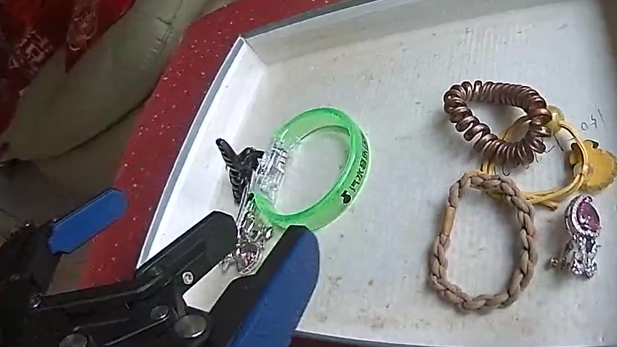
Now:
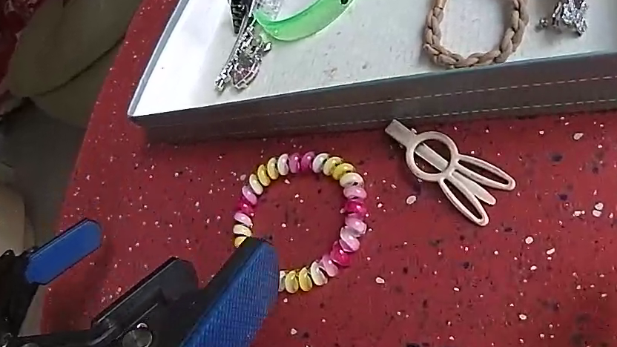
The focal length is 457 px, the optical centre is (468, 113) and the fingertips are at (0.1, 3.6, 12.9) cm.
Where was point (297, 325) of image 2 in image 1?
out of view
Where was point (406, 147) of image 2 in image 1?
out of view
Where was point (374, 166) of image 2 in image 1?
out of view
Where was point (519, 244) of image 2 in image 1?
out of view
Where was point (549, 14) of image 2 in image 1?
[559, 253]
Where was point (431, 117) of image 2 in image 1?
out of view
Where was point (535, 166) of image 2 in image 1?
out of view
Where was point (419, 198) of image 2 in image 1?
out of view
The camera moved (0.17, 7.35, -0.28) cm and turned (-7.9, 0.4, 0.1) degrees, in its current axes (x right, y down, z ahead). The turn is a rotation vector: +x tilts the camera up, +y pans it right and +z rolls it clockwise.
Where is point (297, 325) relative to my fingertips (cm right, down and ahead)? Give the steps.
Match in image 1: out of view, so can't triangulate
Estimated depth ≈ 16.2 cm
Right of the camera ≈ -6.9 cm
Down from the camera ≈ 8.6 cm
Offset = (right, down, depth) - fingertips = (-6.9, 8.6, 16.2) - (0.1, 3.6, 12.9) = (-7.0, 5.0, 3.3) cm
Between the fingers? no
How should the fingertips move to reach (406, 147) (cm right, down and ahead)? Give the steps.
Match in image 1: out of view, so can't triangulate
Estimated depth ≈ 17.7 cm
Right of the camera = (x - centre x) · depth / focal length = (406 - 468) · 17.7 / 457 = -2.4 cm
Down from the camera = (y - centre y) · depth / focal length = (147 - 113) · 17.7 / 457 = 1.3 cm
Offset = (right, down, depth) - fingertips = (-2.4, 1.3, 17.7) - (0.1, 3.6, 12.9) = (-2.5, -2.3, 4.8) cm
Between the fingers? no
